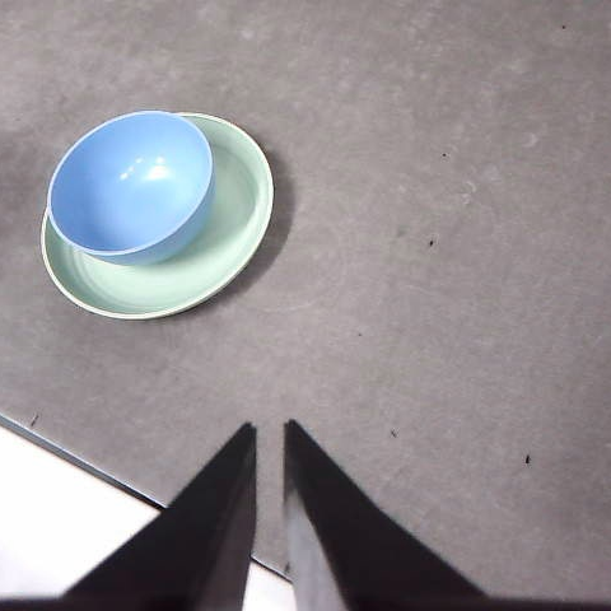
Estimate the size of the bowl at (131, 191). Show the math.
True span ≈ 13.2 cm
Edge pixels: (50, 187), (213, 187)
Span in pixels = 213 - 50 = 163 px
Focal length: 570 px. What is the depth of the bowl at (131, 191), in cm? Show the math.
Depth = focal length · true span / span in pixels = 570 · 13.2 / 163 = 46.2 cm
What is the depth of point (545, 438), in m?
0.361
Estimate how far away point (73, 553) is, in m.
0.389
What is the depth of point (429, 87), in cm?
49.9
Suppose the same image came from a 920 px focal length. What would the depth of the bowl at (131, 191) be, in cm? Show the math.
Depth = focal length · true span / span in pixels = 920 · 13.2 / 163 = 74.5 cm
